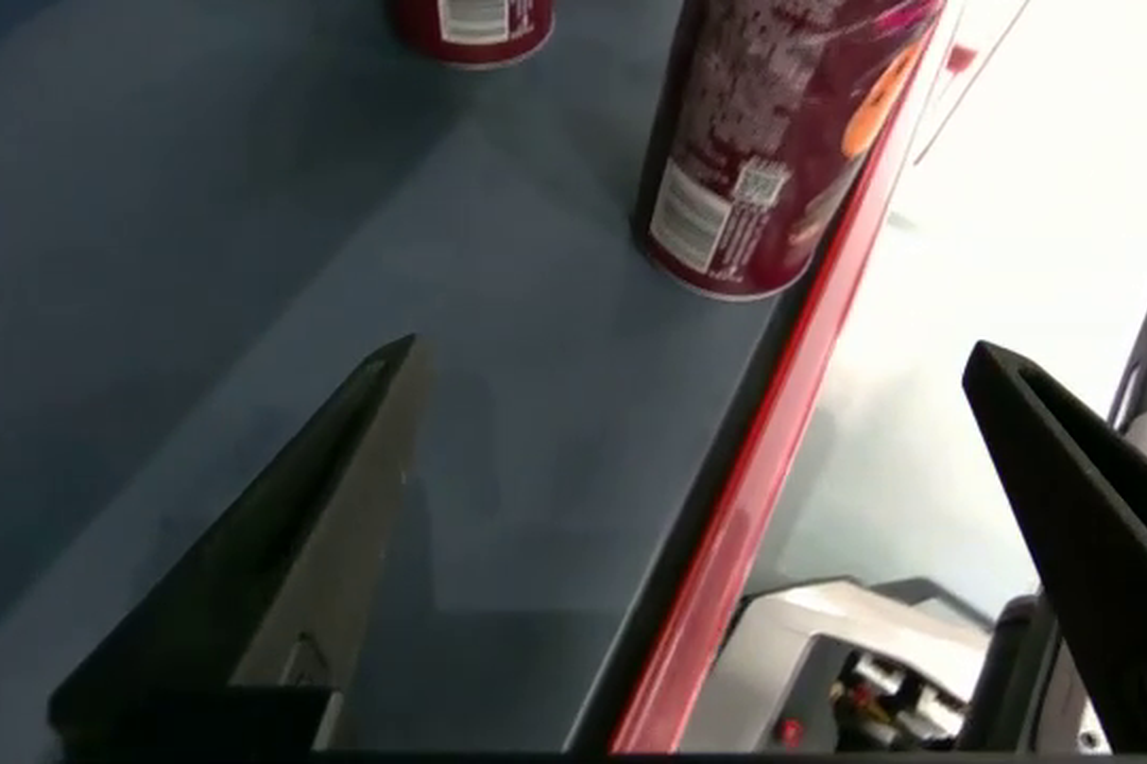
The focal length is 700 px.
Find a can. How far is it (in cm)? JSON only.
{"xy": [789, 66], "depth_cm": 16.2}
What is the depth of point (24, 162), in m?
0.222
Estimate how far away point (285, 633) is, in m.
0.075
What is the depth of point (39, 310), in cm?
20.1
